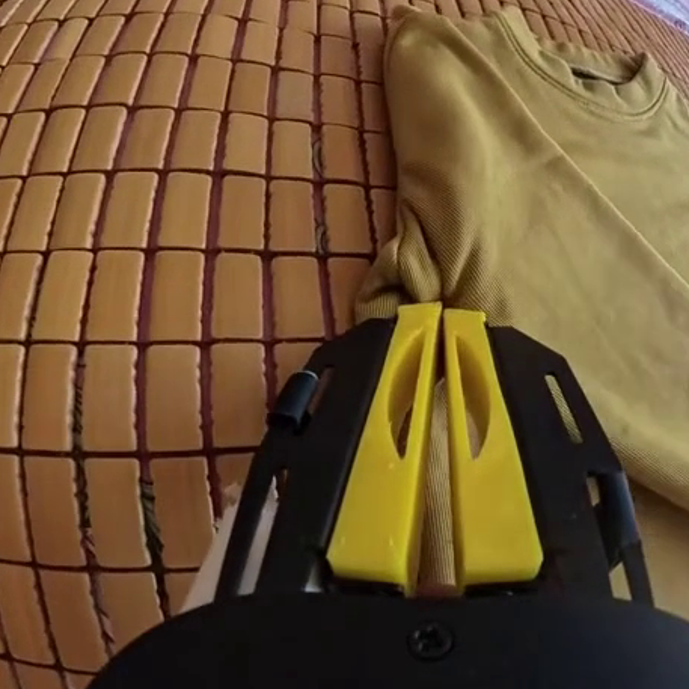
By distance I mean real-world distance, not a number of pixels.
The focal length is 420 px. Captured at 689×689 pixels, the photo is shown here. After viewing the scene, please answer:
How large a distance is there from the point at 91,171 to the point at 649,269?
0.946 ft

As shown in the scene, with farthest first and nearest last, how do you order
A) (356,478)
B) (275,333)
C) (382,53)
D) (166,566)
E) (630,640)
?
(382,53) → (275,333) → (166,566) → (356,478) → (630,640)

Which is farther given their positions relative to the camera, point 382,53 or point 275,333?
point 382,53

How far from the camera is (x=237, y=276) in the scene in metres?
0.165

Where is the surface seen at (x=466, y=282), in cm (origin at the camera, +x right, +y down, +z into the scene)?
(4.9, -2.5, 16.5)

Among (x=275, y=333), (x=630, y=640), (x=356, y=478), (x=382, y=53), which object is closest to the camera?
(x=630, y=640)

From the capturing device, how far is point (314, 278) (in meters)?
0.172

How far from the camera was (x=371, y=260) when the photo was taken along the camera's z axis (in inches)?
7.13

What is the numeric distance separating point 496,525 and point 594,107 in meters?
0.317

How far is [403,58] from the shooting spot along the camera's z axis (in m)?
0.194

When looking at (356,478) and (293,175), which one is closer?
(356,478)

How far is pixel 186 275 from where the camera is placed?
0.160m

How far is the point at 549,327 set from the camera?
0.177 meters

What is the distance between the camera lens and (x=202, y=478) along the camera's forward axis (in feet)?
0.458

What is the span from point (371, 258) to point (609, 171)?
0.616ft

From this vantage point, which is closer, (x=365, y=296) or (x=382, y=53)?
(x=365, y=296)

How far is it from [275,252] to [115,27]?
0.176m

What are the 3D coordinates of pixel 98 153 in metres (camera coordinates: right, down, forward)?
(-0.115, -0.080, 0.166)

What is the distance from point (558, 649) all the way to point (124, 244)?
180mm

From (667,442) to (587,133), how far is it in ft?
0.700

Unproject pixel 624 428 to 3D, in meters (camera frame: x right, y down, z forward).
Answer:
(0.124, 0.041, 0.161)

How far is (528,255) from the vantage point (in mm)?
182

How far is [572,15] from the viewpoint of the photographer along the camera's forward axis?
11.97 inches
